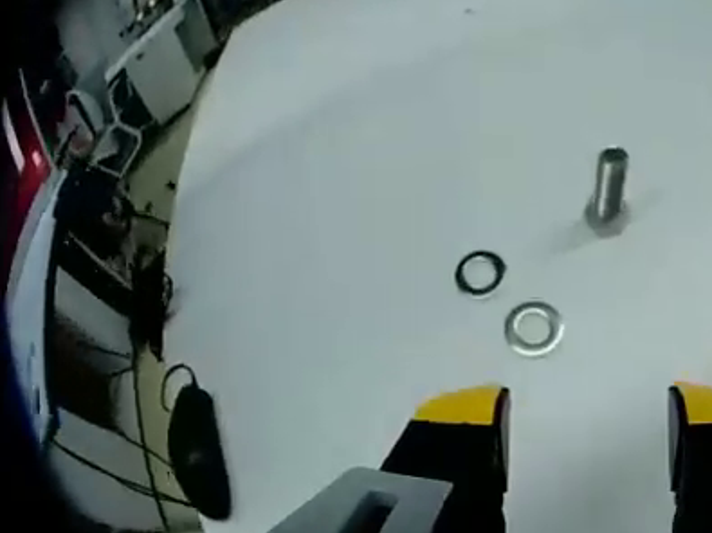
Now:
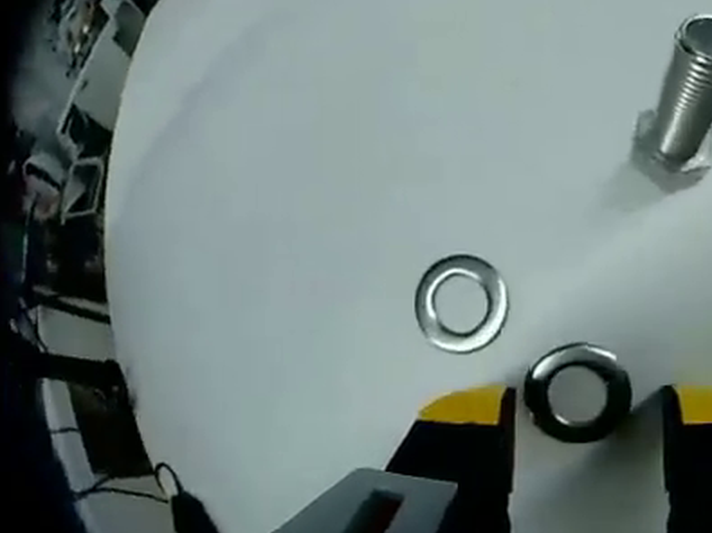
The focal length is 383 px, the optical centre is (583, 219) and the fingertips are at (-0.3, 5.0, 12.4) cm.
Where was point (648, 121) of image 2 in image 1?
[591, 199]
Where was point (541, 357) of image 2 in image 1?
[518, 310]
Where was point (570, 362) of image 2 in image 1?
[532, 313]
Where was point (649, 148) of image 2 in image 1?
[592, 212]
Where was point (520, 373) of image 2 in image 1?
[505, 317]
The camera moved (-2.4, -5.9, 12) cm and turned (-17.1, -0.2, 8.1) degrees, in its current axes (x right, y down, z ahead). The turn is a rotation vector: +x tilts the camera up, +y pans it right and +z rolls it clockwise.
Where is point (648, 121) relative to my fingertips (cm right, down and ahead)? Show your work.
Match in image 1: (591, 199)
Lens distortion: small
Corrected for the turn = (591, 199) rotated by (17.1, 0.2, -8.1) degrees = (581, 78)
Shift in x = 581 - 648 = -67 px
Pixels from centre = 581 - 583 = -2 px
Depth = (focal length · move right - pixels from centre · move ahead) / shift = (383 · (-2.4) - (-2) · 12) / (-67) = (-919.2 - (-24)) / (-67) = -895.2 / (-67) = 13.4 cm
Right of the camera = (x - centre x) · depth / focal length = (648 - 583) · 13.4 / 383 = 2.3 cm
Down from the camera = (y - centre y) · depth / focal length = (121 - 219) · 13.4 / 383 = -3.4 cm
From the fingertips = (right, down, depth) - fingertips = (2.3, -3.4, 13.4) - (-0.3, 5.0, 12.4) = (2.6, -8.4, 1.0) cm
Between the fingers? no
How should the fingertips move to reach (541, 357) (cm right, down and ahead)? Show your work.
Match in image 1: (518, 310)
Lens distortion: small
Corrected for the turn = (518, 310) rotated by (17.1, 0.2, -8.1) degrees = (526, 202)
Shift in y = 202 - 357 = -155 px
Pixels from centre = 202 - 219 = -17 px
Depth = (focal length · move down - pixels from centre · move ahead) / shift = (383 · (-5.9) - (-17) · 12) / (-155) = (-2259.7 - (-204)) / (-155) = -2055.7 / (-155) = 13.3 cm
Right of the camera ≈ -1.5 cm
Down from the camera ≈ 5.1 cm
From the fingertips = (right, down, depth) - fingertips = (-1.5, 5.1, 13.3) - (-0.3, 5.0, 12.4) = (-1.2, 0.1, 0.9) cm
Between the fingers? maybe
